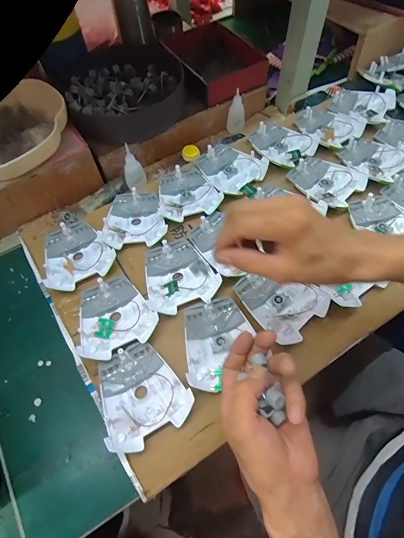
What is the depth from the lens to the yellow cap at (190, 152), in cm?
58.5
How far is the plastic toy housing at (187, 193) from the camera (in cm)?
52.8
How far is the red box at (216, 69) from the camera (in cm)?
60.0
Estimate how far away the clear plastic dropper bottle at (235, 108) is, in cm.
59.3
